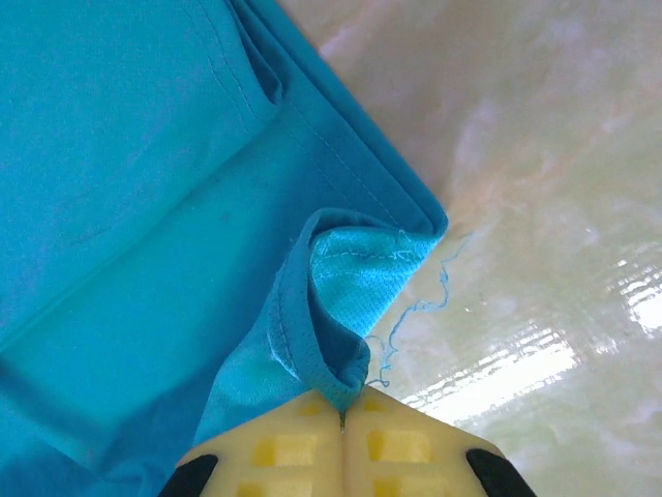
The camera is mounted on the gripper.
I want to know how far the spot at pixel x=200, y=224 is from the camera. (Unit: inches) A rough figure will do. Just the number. 7
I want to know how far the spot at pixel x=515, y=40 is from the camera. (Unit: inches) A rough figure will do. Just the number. 5
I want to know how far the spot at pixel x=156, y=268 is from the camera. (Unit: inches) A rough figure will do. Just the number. 7
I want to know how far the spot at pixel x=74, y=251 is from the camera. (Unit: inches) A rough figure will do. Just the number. 7
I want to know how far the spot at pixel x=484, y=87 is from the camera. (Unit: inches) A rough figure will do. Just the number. 5
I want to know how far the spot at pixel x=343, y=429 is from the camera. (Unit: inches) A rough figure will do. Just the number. 3
